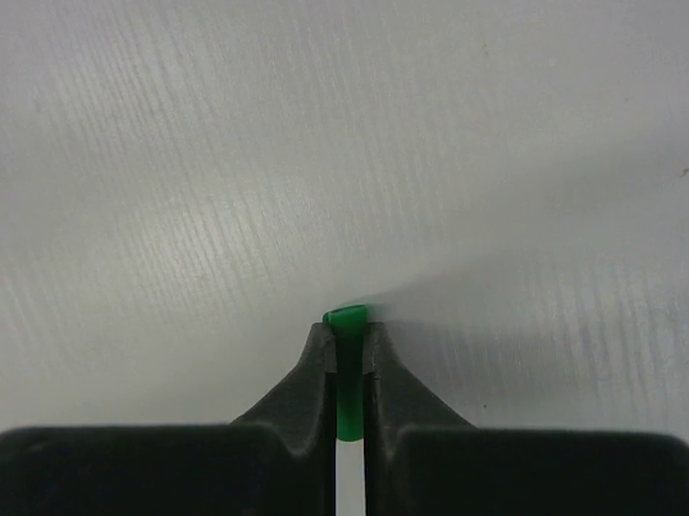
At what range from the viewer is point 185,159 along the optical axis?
0.492 ft

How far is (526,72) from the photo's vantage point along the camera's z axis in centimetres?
12.9

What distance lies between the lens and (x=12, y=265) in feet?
0.548

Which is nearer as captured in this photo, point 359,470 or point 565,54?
point 565,54

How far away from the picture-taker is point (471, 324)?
0.144 metres

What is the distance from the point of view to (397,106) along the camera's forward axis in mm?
137

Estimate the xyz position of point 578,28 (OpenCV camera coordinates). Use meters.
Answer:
(0.058, -0.057, 0.126)

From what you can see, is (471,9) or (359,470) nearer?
(471,9)

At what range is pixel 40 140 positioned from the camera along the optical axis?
0.157 m

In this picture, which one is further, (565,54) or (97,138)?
(97,138)

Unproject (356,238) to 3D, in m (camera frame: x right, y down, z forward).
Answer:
(0.004, -0.005, 0.145)

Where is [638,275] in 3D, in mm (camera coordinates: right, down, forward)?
(80, 5, 133)

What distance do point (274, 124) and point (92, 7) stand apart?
62mm

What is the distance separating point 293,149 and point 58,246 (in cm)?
8.5

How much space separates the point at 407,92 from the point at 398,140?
0.041 ft

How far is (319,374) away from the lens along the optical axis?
0.102 metres

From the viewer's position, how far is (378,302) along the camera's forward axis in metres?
0.148

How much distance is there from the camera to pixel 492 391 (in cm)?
14.7

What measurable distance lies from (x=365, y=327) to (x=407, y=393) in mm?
49

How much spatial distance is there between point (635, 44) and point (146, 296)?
0.506 ft

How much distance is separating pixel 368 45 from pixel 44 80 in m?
0.098
